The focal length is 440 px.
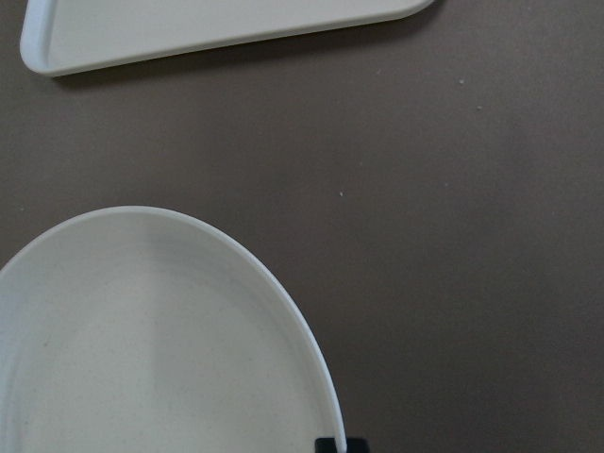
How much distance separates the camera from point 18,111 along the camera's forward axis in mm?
328

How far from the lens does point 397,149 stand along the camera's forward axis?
0.240m

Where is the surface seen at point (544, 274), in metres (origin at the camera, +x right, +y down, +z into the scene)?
(0.114, 0.023, 0.206)

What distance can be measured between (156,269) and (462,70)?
0.634 ft

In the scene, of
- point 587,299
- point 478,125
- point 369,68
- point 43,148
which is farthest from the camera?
point 43,148

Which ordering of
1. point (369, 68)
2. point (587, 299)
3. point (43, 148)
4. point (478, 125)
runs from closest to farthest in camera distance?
point (587, 299), point (478, 125), point (369, 68), point (43, 148)

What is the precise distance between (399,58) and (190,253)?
161mm

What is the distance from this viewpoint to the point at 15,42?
34.7 centimetres

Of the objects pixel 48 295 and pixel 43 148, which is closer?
pixel 48 295

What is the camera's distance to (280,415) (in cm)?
18.6

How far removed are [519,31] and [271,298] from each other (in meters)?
0.195

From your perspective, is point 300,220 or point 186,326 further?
point 300,220

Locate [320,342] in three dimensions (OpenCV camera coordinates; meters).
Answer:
(0.009, 0.061, 0.227)

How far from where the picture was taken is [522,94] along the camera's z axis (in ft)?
0.748

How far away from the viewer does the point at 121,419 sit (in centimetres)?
20.5

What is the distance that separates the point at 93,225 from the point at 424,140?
17.3cm

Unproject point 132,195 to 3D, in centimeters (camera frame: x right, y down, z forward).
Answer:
(-11.0, -1.9, 28.2)

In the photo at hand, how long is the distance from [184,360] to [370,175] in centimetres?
13.5

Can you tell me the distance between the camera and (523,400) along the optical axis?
0.644 feet

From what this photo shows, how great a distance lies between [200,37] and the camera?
0.960 feet

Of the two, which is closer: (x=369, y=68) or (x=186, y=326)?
(x=186, y=326)

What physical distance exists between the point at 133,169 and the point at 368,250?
164 mm

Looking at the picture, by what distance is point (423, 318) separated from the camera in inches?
8.51
